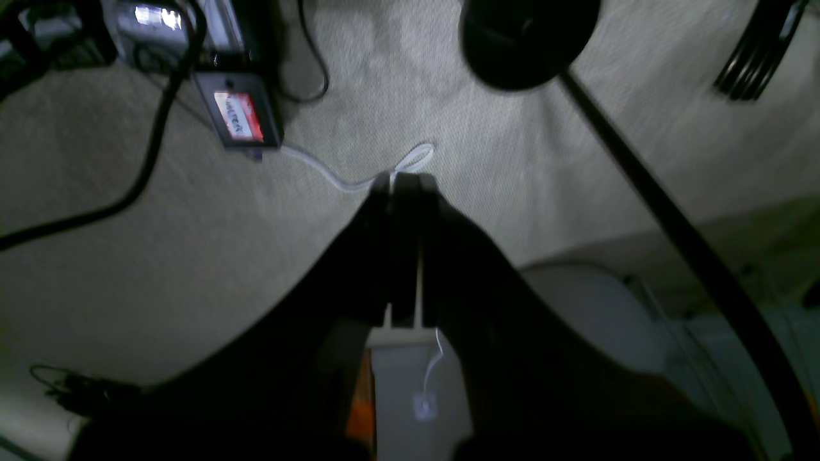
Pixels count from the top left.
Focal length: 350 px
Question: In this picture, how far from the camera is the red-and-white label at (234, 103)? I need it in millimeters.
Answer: around 512 millimeters

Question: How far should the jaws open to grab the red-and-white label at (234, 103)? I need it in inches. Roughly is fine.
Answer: around 2 inches

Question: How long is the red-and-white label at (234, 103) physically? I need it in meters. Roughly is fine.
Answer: around 0.07 meters

